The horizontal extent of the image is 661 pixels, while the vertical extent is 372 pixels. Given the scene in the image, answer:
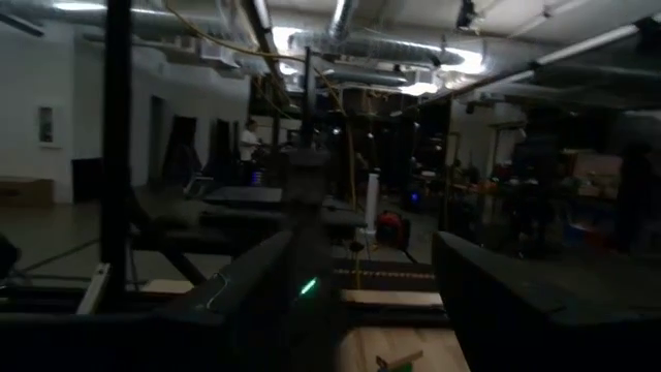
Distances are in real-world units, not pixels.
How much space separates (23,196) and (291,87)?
3.94 metres

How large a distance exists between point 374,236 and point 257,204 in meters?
3.36

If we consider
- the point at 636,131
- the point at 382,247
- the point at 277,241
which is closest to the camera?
the point at 277,241

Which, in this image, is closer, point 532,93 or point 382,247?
point 382,247

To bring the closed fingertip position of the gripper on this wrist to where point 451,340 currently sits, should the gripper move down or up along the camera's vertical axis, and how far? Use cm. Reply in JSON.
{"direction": "down", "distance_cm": 29.3}

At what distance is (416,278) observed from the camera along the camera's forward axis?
10.563 feet

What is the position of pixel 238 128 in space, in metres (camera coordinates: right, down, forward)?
(-1.488, -0.909, 5.214)

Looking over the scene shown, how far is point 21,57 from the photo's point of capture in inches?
167.08

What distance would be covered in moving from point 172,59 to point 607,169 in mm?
6476

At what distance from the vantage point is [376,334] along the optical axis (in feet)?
2.22

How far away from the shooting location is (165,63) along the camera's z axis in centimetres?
510.4

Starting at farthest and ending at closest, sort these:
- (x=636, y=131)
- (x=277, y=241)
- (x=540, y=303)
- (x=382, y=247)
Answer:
1. (x=636, y=131)
2. (x=382, y=247)
3. (x=277, y=241)
4. (x=540, y=303)

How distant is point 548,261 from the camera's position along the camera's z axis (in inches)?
158.21

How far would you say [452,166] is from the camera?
5.11 m

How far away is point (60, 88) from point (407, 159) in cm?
499.8

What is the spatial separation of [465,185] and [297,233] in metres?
5.04

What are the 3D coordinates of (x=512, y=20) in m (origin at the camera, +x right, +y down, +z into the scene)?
(2.145, -1.996, 3.967)

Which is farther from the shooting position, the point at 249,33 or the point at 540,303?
the point at 249,33

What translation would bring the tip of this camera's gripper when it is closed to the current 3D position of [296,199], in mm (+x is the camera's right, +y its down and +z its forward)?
(-50, -5, 253)

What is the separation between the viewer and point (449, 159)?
524.0 centimetres

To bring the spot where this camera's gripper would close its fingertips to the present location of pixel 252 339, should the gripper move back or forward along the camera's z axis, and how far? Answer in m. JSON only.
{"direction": "back", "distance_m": 0.039}

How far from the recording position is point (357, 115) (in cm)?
544.6

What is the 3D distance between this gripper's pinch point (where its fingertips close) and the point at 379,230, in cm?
419.5

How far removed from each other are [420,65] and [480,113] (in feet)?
4.26

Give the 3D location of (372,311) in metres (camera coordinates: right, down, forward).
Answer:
(0.086, 0.277, 0.743)

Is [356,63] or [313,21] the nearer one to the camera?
[313,21]

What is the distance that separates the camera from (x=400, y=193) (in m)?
5.38
